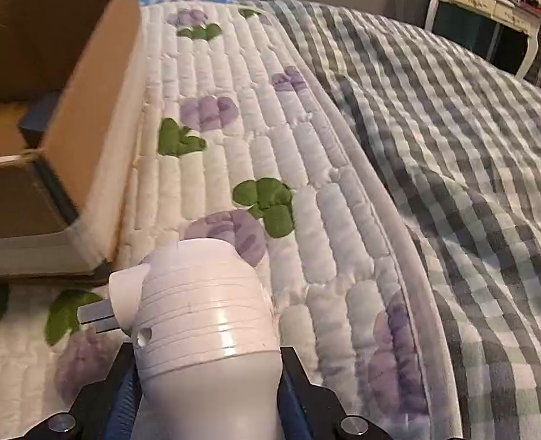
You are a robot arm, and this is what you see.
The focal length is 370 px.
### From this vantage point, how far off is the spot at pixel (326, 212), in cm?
Close to 19.7cm.

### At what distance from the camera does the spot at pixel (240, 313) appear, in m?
That's 0.093m.

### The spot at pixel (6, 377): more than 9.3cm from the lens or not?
Yep.

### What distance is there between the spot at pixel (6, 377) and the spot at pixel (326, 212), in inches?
Looks like 7.8in.

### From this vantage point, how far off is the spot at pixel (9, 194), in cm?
That's 10.5cm.

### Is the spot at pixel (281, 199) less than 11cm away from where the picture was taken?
Nope.

